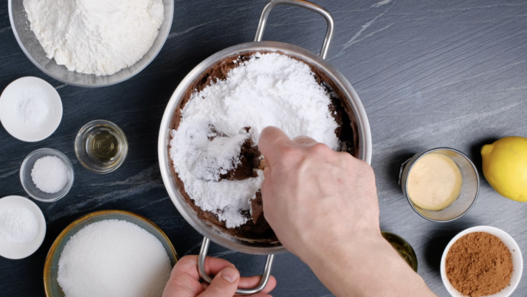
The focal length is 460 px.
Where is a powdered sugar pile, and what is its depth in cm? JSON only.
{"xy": [238, 112], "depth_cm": 40.6}
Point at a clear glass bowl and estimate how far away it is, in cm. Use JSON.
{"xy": [465, 188], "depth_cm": 46.2}
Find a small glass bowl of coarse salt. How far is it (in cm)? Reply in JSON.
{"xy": [46, 174], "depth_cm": 46.1}
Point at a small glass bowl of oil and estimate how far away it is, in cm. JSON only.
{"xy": [101, 146], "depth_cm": 47.4}
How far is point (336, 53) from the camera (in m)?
0.47
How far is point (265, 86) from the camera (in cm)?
40.5
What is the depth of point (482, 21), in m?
0.48
